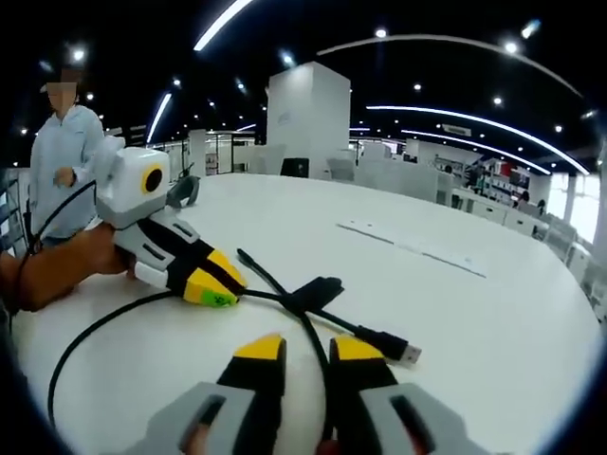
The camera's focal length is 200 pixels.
For the surface at <452, 142> versus the surface at <183, 188>, closer to the camera is the surface at <183, 188>.
Measured from the camera, the surface at <147, 141> sits behind the surface at <455, 307> by 425.9 cm.
In camera coordinates, the surface at <182, 260> has a depth of 15.7 cm.
The surface at <291, 409> lies at roughly 8.6 cm from the camera.
Relative to the camera, the surface at <325, 71> sits at a depth of 226.1 cm.
The distance from the surface at <325, 71> to the surface at <452, 142> is 449.4 cm.
Taking depth into account, the surface at <147, 141> and the surface at <183, 188> are 693.4 cm apart.
Measured in 3D, the distance from the surface at <291, 409> to the surface at <455, 307> is 19.0 cm.
